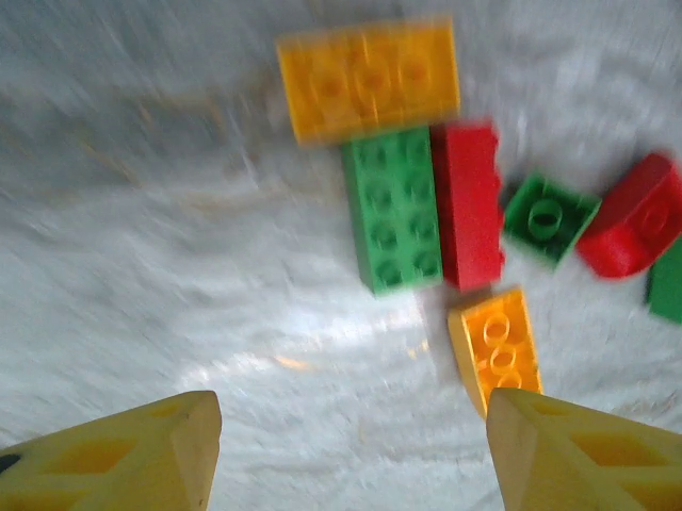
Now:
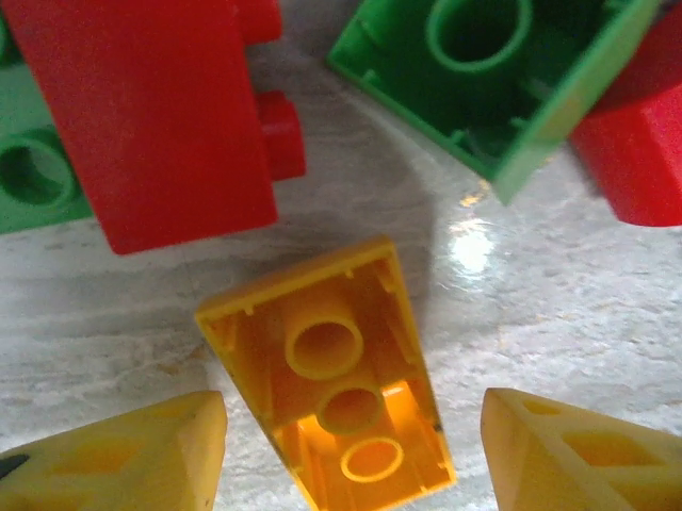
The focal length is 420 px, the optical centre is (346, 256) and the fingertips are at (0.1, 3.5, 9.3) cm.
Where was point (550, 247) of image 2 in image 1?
[570, 291]
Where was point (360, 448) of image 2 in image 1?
[504, 379]
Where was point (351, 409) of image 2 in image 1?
[502, 360]
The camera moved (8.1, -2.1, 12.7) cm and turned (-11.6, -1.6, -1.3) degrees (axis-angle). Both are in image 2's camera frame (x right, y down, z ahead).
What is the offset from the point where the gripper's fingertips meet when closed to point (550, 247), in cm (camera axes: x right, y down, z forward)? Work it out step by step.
Match in image 1: (570, 291)
Lens distortion: small
With the camera's turn undone = (570, 291) rotated by (11.6, 1.6, 1.3) degrees = (586, 211)
Disparity in x = 586 - 550 = 36 px
Pixels from centre = 586 - 346 = 240 px
Depth = (focal length * move right - pixels from centre * move ahead) / disparity = (420 * 8.1 - 240 * 12.7) / 36 = (3402 - 3048) / 36 = 354 / 36 = 9.8 cm
Right of the camera = (x - centre x) * depth / focal length = (550 - 346) * 9.8 / 420 = 4.8 cm
Down from the camera = (y - centre y) * depth / focal length = (247 - 256) * 9.8 / 420 = -0.2 cm
Offset = (right, down, depth) - fingertips = (4.8, -0.2, 9.8) - (0.1, 3.5, 9.3) = (4.7, -3.7, 0.5) cm
Between the fingers? no
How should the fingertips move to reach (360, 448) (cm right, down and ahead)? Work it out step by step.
Match in image 1: (504, 379)
Lens distortion: small
With the camera's turn undone = (504, 379) rotated by (11.6, 1.6, 1.3) degrees = (509, 295)
Disparity in y = 295 - 448 = -153 px
Pixels from centre = 295 - 256 = 39 px
Depth = (focal length * move down - pixels from centre * move ahead) / disparity = (420 * (-2.1) - 39 * 12.7) / (-153) = (-882 - 495.3) / (-153) = -1377.3 / (-153) = 9.0 cm
Right of the camera = (x - centre x) * depth / focal length = (360 - 346) * 9.0 / 420 = 0.3 cm
Down from the camera = (y - centre y) * depth / focal length = (448 - 256) * 9.0 / 420 = 4.1 cm
Offset = (right, down, depth) - fingertips = (0.3, 4.1, 9.0) - (0.1, 3.5, 9.3) = (0.2, 0.6, -0.3) cm
Between the fingers? yes
